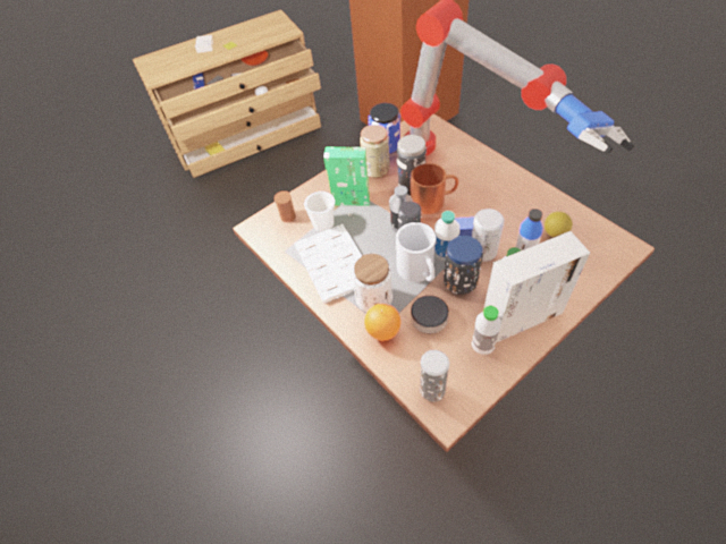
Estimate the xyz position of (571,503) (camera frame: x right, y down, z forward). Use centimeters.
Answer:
(63.0, 70.2, 156.9)

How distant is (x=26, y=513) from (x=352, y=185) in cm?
149.0

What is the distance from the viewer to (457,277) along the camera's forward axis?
1154 mm

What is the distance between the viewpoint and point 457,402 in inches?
41.62

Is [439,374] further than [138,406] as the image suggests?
No

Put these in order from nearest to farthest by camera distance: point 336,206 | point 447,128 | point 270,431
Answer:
1. point 336,206
2. point 447,128
3. point 270,431

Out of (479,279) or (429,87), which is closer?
(479,279)

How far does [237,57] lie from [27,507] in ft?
6.242

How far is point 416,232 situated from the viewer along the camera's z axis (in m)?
1.221

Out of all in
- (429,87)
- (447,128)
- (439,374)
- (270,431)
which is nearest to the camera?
(439,374)

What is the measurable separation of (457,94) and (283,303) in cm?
138.2

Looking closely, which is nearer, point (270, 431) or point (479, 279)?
point (479, 279)

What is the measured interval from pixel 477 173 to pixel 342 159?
40.6cm

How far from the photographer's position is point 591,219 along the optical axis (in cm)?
131.5

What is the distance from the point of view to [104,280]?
2.210 meters

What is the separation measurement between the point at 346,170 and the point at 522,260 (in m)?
0.518

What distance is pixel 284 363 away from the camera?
191.8 centimetres

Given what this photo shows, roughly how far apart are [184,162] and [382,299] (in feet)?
5.838

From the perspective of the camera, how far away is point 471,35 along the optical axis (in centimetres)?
117.5

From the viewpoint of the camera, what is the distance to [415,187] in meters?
1.310

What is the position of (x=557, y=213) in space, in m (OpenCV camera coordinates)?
(0.469, -0.141, 1.252)

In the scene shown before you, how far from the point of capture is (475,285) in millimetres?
1197

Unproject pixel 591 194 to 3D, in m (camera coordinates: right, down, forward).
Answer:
(1.013, -0.344, 2.299)
